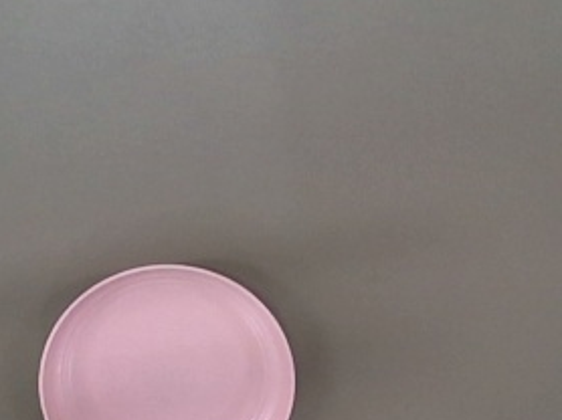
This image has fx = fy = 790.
The distance from the camera to the spot at (417, 251) is 62.8cm.
In this image, the depth of the spot at (29, 255) is roughly 58.6cm.
From the spot at (415, 402) to the spot at (265, 291) it is 16.2cm.
The spot at (249, 120) has a depth from the camera of 59.2cm.
From the lens, the spot at (288, 192) is about 60.5cm away.
The distance from the spot at (249, 120) to the spot at (417, 251) is 16.9cm.
Straight-line distance, the spot at (344, 156) to the spot at (29, 255): 25.1cm.
